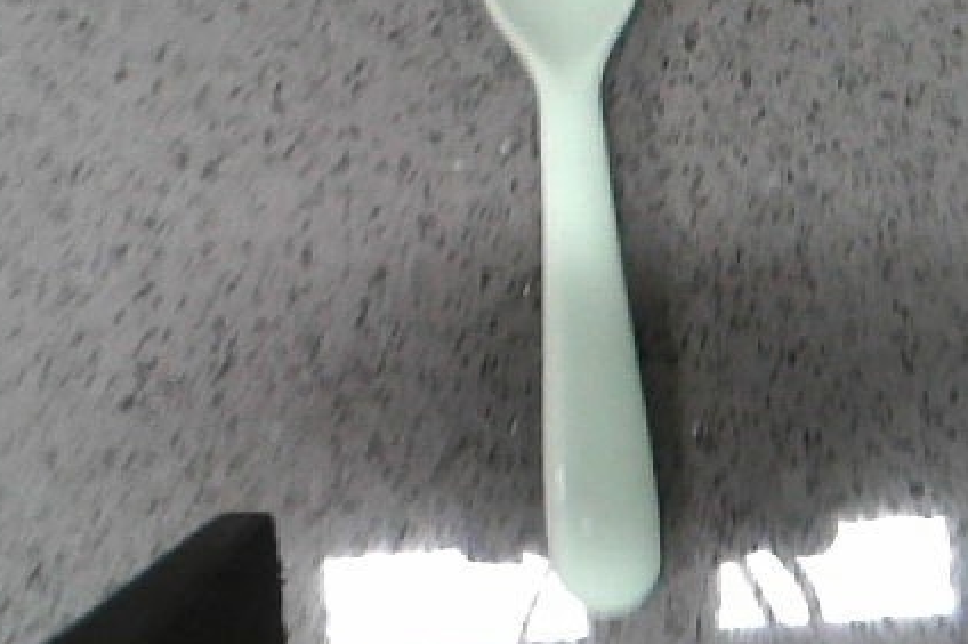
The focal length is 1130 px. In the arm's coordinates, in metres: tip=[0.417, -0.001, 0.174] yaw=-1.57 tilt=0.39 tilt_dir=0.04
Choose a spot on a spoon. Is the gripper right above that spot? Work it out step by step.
Spoon: at (581, 314)
Going straight down, the gripper lands at: (633, 446)
Error right in the picture ≈ -0.010 m
Error up in the picture ≈ 0.025 m
Picture right, in the arm's axes = (cos(yaw), sin(yaw)) = (cos(-1.57), sin(-1.57)) = (0.001, -1.000)
Picture up, in the arm's axes = (-sin(yaw), cos(yaw)) = (1.000, 0.001)
Move = error right × picture right + error up × picture up = -0.010 × (0.001, -1.000) + 0.025 × (1.000, 0.001) = (0.025, 0.010) m
Target = tip + move = (0.417, -0.001) + (0.025, 0.010) = (0.442, 0.009) m
Distance to move = √(0.025² + 0.010²) = 0.027 m
Lined up (within 0.02 m)? 0.027 ≥ 0.02, so no
